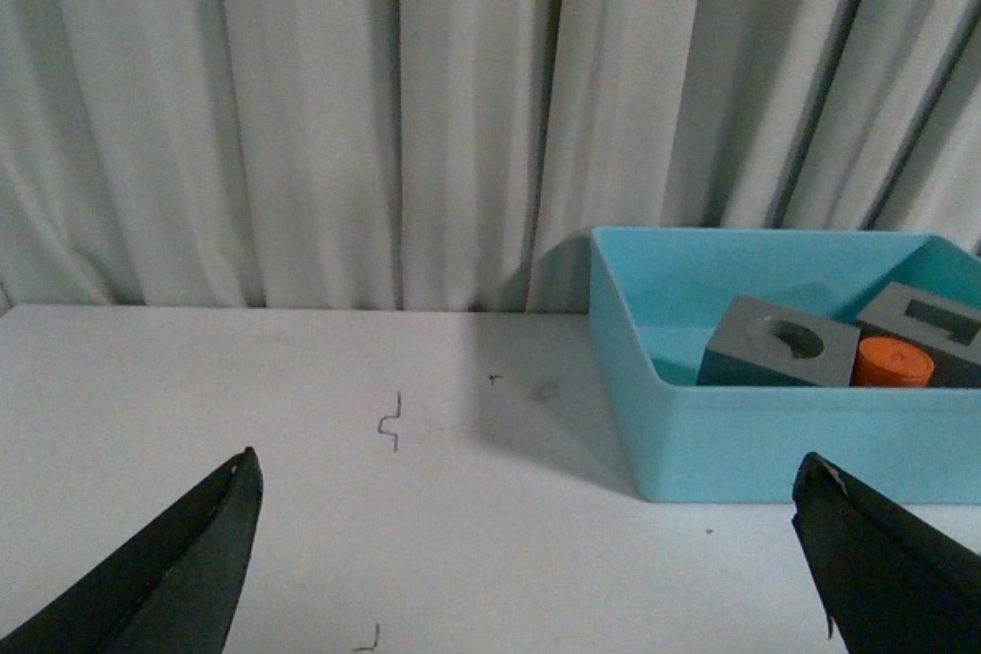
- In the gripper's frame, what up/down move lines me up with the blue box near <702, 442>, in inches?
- The TCP, moving up or down in the tool frame to center on the blue box near <702, 442>, needs to go 7.6 in down.
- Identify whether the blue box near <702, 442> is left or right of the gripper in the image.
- right
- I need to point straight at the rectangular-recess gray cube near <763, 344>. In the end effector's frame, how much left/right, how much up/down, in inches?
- It's 8.2 in right and 6.9 in down.
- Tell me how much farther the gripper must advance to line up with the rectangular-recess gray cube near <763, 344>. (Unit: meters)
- Still 0.313 m.
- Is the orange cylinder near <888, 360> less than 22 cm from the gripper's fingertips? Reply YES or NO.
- NO.
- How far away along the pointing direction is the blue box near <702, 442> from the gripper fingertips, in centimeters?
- 23.0 cm or so.
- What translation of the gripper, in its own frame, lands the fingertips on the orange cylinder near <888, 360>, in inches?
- The gripper should go 11.4 in right, 7.0 in down and 11.6 in forward.
